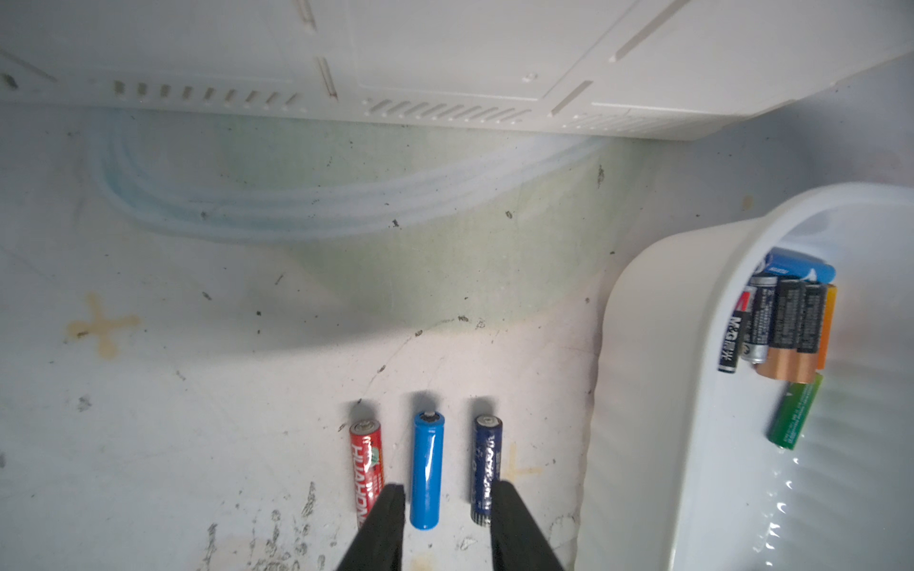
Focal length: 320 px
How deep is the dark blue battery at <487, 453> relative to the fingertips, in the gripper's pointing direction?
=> around 0.039 m
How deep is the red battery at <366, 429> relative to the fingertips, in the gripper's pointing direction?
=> around 0.038 m
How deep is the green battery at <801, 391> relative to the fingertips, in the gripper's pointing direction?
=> around 0.073 m
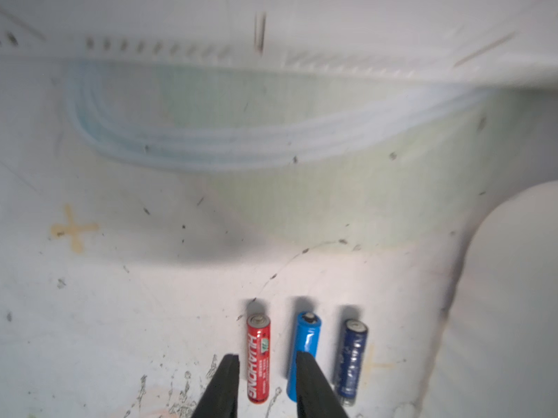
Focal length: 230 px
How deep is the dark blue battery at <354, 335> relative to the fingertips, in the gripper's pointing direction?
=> around 0.028 m
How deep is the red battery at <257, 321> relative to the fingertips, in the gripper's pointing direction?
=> around 0.031 m
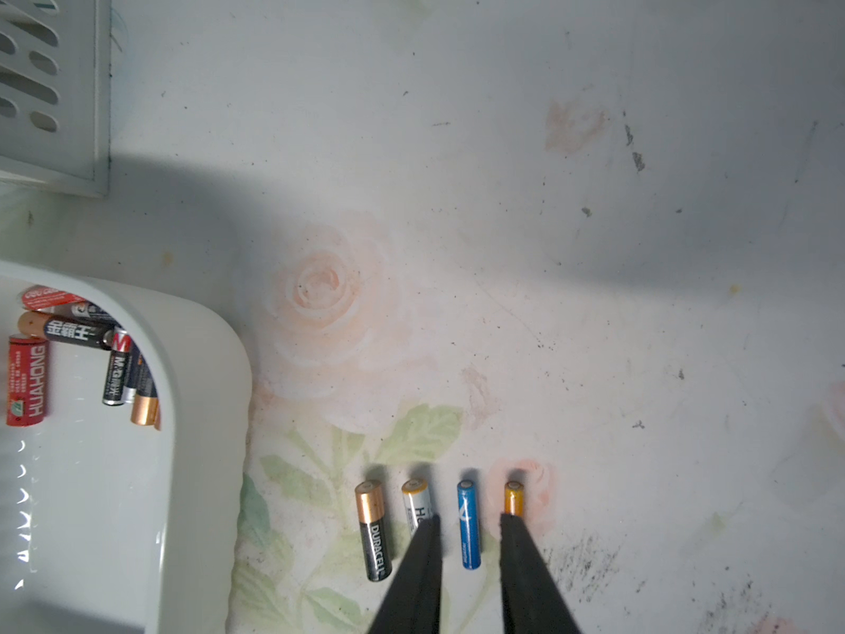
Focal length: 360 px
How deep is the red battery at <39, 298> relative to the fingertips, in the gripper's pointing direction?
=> around 0.111 m
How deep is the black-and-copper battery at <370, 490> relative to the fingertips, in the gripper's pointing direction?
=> around 0.072 m
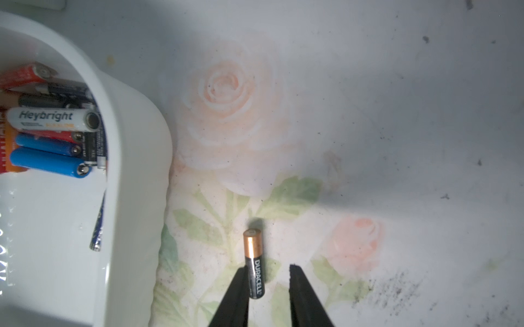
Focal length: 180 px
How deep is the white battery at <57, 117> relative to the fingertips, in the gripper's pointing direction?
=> around 0.057 m
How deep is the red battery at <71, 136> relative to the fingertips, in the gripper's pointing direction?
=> around 0.065 m
